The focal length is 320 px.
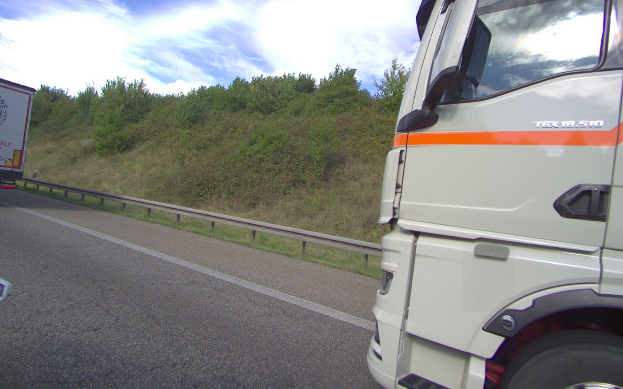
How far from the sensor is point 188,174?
19510 millimetres

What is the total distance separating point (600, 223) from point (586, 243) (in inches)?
4.9

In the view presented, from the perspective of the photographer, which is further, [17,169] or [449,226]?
[17,169]

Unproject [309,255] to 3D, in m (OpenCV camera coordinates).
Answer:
(-0.12, 1.50, 9.46)

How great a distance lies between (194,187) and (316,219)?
7.70 m

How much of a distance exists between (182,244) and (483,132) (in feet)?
26.1

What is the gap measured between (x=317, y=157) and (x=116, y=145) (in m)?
22.7

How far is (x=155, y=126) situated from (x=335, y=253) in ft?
101

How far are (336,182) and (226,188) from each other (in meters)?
5.74

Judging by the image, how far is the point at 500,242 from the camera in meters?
1.95

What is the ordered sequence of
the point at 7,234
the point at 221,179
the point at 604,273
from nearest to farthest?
the point at 604,273, the point at 7,234, the point at 221,179

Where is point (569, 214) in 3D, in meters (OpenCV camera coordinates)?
(1.40, 0.06, 1.75)

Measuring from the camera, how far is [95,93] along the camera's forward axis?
53494mm

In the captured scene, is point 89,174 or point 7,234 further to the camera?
point 89,174

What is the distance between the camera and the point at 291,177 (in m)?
16.6

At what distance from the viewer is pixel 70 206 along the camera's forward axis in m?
14.0

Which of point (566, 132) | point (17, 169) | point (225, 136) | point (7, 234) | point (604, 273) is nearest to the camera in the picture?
point (604, 273)

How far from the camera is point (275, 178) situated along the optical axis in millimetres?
16859

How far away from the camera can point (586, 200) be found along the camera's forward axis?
1.72 meters

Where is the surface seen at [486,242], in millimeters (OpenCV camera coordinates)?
(1071, 237, 1977)

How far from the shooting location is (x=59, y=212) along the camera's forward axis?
11.4 m

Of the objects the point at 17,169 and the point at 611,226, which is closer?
the point at 611,226

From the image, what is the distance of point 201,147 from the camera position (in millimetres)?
25074
